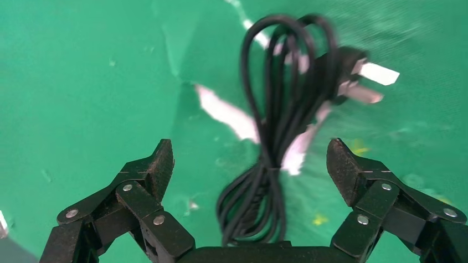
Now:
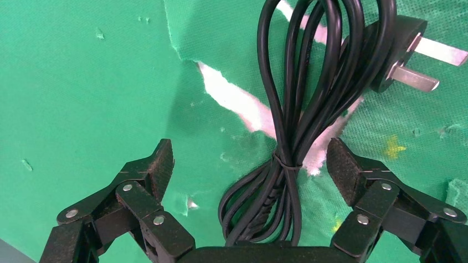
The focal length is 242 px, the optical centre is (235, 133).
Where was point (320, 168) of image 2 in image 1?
[299, 168]
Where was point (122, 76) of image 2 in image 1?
[131, 95]
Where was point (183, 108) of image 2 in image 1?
[183, 122]
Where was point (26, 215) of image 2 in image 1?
[43, 221]
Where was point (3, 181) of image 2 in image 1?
[23, 190]
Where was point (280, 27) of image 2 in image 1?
[259, 55]
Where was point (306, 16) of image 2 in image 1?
[278, 46]
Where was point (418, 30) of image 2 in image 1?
[358, 57]
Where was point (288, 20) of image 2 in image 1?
[265, 49]
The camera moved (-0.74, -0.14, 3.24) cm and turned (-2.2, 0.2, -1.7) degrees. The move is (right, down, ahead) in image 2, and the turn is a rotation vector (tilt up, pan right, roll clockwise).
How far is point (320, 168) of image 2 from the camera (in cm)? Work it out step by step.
In image 1: (299, 168)
Lens distortion: small
With the camera's turn undone = (299, 168) rotated by (2.2, -0.2, 1.7) degrees = (297, 160)
Disparity in x = 297 - 320 = -23 px
Pixels from centre = 297 - 235 = 62 px
Depth = (focal length * move right - pixels from centre * move ahead) / disparity = (242 * (-0.74) - 62 * 3.24) / (-23) = (-179.08 - 200.88) / (-23) = -379.96 / (-23) = 16.5 cm
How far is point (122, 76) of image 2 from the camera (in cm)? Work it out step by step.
In image 1: (131, 95)
Lens distortion: small
With the camera's turn undone = (131, 95) rotated by (2.2, -0.2, 1.7) degrees = (131, 82)
Disparity in x = 131 - 122 = 9 px, too small to triangulate
Depth by eye ~ 18.2 cm
